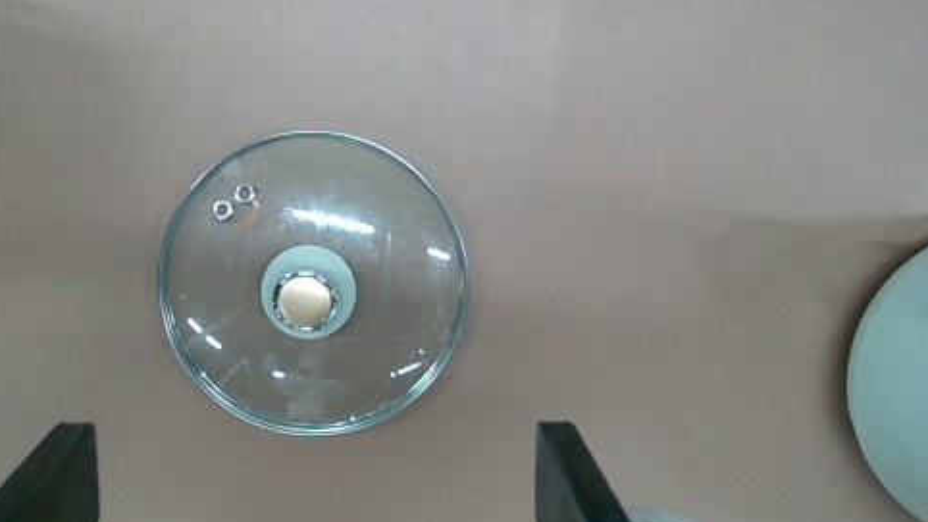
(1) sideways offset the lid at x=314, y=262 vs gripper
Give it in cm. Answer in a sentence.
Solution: The lateral move that lines the hand up with the lid at x=314, y=262 is 2.9 centimetres to the left.
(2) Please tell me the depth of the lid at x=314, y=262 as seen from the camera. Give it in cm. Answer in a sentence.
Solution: The distance from the camera to the lid at x=314, y=262 comes out to 55.6 centimetres.
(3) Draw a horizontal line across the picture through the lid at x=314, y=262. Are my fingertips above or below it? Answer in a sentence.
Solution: The fingertips appear below the lid at x=314, y=262 in the picture.
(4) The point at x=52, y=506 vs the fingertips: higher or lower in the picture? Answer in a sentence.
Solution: In the picture, the point at x=52, y=506 appears lower than the fingertips.
